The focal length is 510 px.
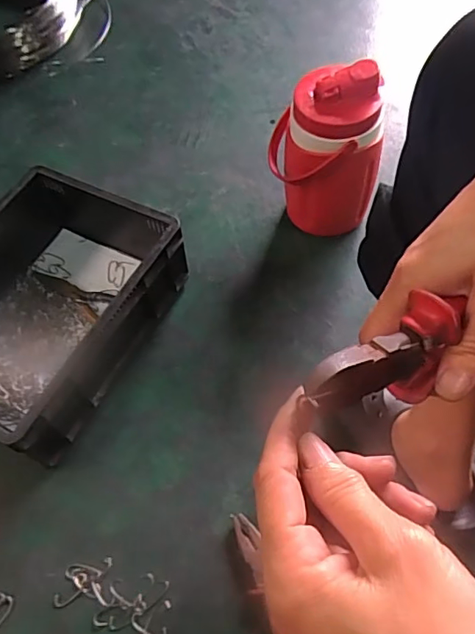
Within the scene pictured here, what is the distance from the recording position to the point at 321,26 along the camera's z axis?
1.034m

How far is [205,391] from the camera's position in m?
0.651

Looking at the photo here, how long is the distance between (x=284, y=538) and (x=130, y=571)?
447 millimetres

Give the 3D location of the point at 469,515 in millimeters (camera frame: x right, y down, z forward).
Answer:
(235, 202, 511)

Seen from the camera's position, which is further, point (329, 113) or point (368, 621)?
point (329, 113)

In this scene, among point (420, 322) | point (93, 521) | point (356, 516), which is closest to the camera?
point (356, 516)

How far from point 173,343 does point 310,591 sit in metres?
0.543

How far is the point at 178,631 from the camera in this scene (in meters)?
0.512

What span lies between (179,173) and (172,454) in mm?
470

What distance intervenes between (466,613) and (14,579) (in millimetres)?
552

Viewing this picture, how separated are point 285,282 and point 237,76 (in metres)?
0.476

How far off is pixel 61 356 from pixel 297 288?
34.1cm

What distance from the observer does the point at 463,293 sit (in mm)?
231

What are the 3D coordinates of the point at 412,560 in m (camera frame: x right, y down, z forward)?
(0.055, 0.076, 0.156)

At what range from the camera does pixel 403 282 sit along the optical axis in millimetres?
241

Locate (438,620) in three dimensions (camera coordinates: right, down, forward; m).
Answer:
(0.059, 0.089, 0.145)

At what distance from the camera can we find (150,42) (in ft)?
3.468

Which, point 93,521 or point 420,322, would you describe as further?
point 93,521

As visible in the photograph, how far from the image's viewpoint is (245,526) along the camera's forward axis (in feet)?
1.813

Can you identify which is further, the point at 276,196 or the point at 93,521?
the point at 276,196

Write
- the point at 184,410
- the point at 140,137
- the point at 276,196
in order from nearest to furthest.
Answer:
the point at 184,410
the point at 276,196
the point at 140,137

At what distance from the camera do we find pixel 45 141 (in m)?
0.933

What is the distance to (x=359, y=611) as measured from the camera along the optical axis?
0.495 feet
